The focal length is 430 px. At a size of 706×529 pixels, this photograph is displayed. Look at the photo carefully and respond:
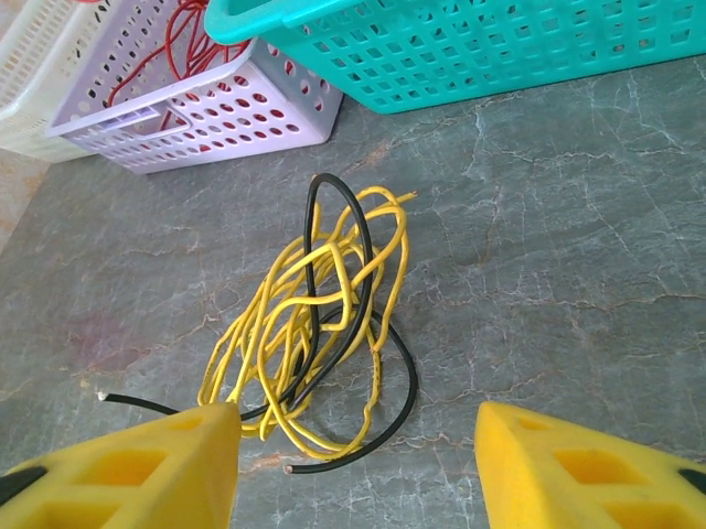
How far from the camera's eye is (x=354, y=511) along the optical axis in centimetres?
18.0

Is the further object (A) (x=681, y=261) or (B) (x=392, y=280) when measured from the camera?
(B) (x=392, y=280)

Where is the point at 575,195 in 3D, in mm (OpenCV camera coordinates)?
(94, -28, 185)

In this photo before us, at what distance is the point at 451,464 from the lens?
0.17 meters

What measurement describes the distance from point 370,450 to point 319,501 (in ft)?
0.12

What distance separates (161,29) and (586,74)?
1.346 feet

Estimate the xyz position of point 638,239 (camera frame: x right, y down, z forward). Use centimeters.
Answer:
(10.9, -0.8, 16.6)

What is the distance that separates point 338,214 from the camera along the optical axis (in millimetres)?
257

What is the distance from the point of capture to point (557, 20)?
6.54 inches

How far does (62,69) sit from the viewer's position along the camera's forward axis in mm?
362

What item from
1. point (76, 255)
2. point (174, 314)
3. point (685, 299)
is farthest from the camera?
point (76, 255)

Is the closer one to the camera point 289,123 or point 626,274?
point 626,274

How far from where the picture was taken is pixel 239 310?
0.876 ft

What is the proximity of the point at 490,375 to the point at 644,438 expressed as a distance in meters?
0.05

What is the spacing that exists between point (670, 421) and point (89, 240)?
46.5cm

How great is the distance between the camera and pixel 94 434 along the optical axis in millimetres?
293

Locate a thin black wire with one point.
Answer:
(415, 380)

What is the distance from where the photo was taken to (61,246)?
1.481 feet
